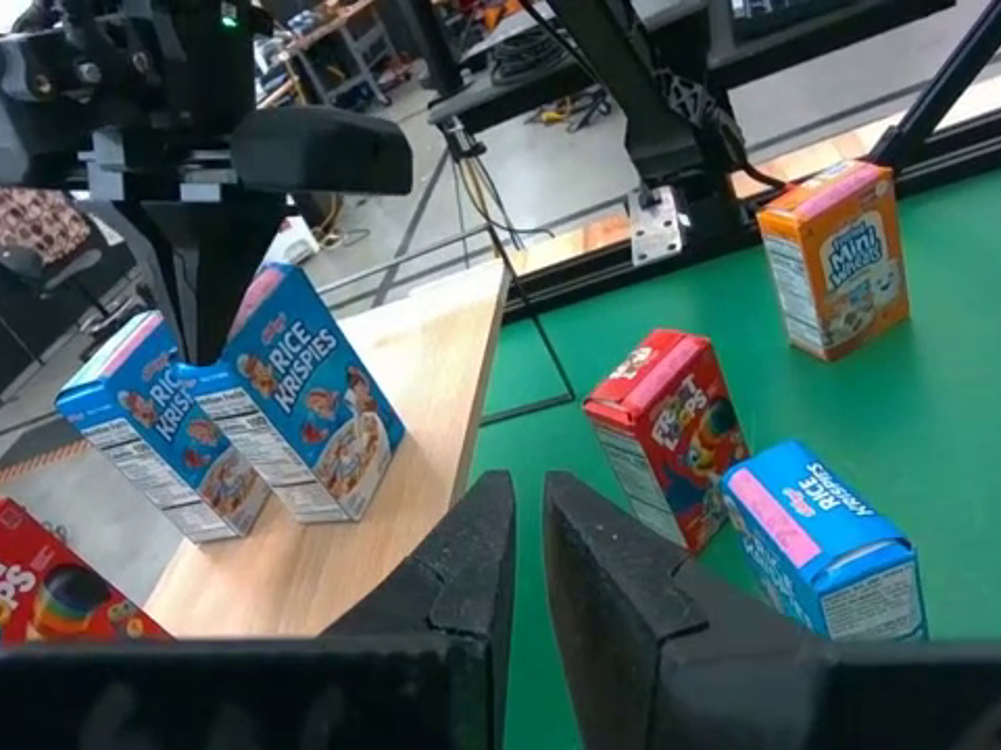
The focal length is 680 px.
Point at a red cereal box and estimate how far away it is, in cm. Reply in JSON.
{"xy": [662, 415], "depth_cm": 37.4}
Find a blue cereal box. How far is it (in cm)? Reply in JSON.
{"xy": [124, 398], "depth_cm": 34.5}
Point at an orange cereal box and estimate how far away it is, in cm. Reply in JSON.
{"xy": [828, 226], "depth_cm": 44.1}
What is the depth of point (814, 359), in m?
0.506
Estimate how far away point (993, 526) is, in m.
0.355
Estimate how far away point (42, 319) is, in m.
4.806
